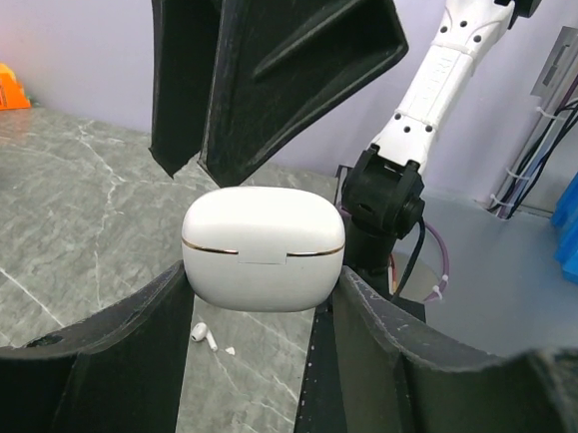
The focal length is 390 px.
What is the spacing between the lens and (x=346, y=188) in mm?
436

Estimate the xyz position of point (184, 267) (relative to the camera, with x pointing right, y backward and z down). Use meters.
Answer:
(-0.036, -0.134, 0.018)

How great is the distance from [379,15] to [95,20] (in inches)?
29.07

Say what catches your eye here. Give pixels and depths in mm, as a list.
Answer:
- case (264, 249): 118 mm

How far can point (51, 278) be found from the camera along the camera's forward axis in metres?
0.402

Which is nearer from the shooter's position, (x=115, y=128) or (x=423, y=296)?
(x=423, y=296)

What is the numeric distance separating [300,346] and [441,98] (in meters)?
0.292

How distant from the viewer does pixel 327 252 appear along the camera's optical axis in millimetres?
120

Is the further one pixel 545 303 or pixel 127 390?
pixel 545 303

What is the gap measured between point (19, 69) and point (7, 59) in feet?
0.088

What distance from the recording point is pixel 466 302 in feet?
1.599

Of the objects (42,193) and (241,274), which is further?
(42,193)

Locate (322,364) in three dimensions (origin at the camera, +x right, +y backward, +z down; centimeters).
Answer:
(3.3, -37.2, 14.3)

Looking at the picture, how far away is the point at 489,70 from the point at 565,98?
117 mm

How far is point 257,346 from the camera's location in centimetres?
37.8

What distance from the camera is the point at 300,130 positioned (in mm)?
136

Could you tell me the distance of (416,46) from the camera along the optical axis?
2.061 ft

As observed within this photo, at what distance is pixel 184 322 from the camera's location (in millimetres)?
124
